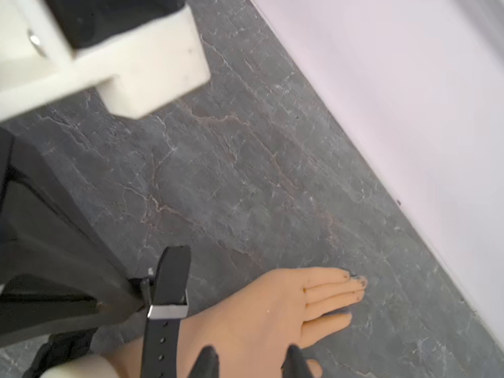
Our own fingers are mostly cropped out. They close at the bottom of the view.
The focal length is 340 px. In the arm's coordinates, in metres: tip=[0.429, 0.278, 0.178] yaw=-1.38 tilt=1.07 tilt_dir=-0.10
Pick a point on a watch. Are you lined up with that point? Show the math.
Watch: at (160, 353)
Where the gripper would land if lowered straight down: (177, 375)
Offset right in the image ≈ -0.008 m
Offset up in the image ≈ 0.007 m
Image right, in the arm's axes = (cos(yaw), sin(yaw)) = (cos(-1.38), sin(-1.38)) = (0.190, -0.982)
Image up, in the arm's axes = (-sin(yaw), cos(yaw)) = (0.982, 0.190)
Move = offset right × image right + offset up × image up = -0.008 × (0.190, -0.982) + 0.007 × (0.982, 0.190) = (0.005, 0.009) m
Goal = tip + move = (0.429, 0.278) + (0.005, 0.009) = (0.434, 0.287) m
Distance to move = √(0.005² + 0.009²) = 0.010 m
Lined up (within 0.02 m)? 0.010 < 0.02, so yes
